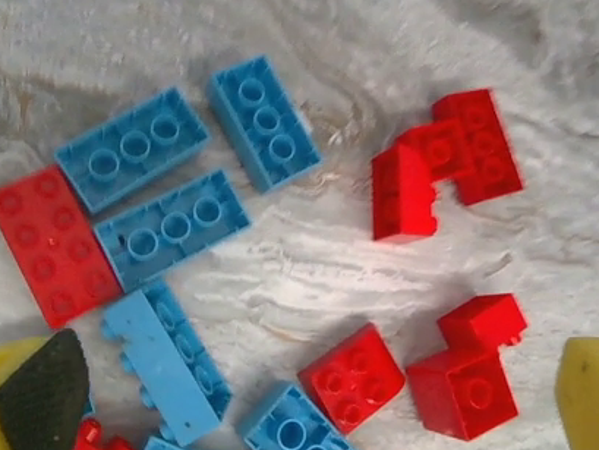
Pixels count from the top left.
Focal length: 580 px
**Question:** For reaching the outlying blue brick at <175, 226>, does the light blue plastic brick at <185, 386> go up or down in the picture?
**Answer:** up

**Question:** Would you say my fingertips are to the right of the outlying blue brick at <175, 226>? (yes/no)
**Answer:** Yes

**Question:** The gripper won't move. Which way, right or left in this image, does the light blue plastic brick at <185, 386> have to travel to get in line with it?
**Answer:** right

